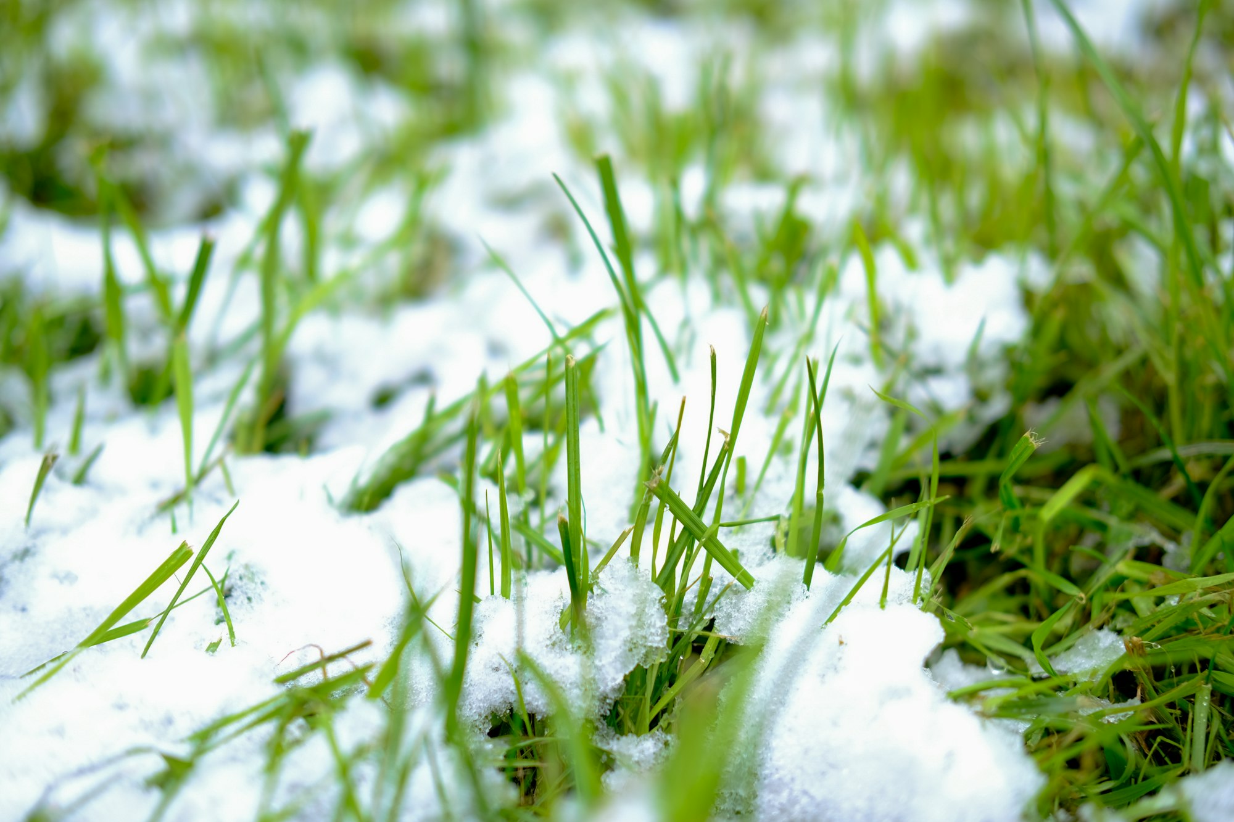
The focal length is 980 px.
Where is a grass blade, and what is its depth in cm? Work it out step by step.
Location: (187, 576)
Edges: (142, 658), (237, 500)
Span in the image = √((237 − 142)² + (658 − 500)²) = 184 px
Actual span ≈ 3.1 cm
Distance = focal length × actual span / span in the image = 980 × 3.1 / 184 = 16.5 cm
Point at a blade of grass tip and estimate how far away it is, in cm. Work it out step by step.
Location: (463, 581)
Edges: (453, 737), (475, 406)
Span in the image = √((475 − 453)² + (737 − 406)²) = 332 px
Actual span ≈ 4.8 cm
Distance = focal length × actual span / span in the image = 980 × 4.8 / 332 = 14.2 cm
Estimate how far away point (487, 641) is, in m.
0.167
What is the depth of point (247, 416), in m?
0.231
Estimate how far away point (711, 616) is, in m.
0.175
